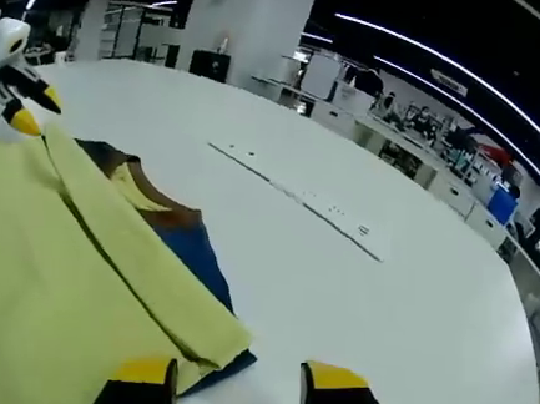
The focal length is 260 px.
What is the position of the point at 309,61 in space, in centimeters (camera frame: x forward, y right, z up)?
(215.7, 39.8, 129.5)

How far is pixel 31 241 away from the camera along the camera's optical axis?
13.2 cm

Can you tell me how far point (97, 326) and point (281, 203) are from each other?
235mm

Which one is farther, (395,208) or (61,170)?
(395,208)

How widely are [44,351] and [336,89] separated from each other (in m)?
2.481

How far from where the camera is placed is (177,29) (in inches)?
105.74

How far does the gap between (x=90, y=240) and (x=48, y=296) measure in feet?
0.192

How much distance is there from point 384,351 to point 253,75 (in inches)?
111.95

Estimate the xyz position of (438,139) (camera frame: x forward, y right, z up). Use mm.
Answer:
(4881, 3767, 1511)

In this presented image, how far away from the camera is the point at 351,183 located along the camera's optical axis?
1.530 ft

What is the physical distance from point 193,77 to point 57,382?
1244mm

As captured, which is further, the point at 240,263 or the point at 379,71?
the point at 379,71

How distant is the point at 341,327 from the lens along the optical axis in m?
0.179

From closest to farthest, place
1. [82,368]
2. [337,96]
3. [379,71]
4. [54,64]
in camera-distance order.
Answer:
[82,368] → [54,64] → [337,96] → [379,71]

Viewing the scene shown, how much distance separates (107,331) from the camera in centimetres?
10.8

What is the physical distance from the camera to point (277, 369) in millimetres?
133

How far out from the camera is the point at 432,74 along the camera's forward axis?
4.713 meters

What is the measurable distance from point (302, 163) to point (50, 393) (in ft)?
1.474

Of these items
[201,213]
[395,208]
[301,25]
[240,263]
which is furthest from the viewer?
[301,25]

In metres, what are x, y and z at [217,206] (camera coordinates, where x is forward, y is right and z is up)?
(0.257, -0.052, -0.004)

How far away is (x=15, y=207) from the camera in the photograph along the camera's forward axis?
0.486ft

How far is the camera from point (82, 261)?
139 mm
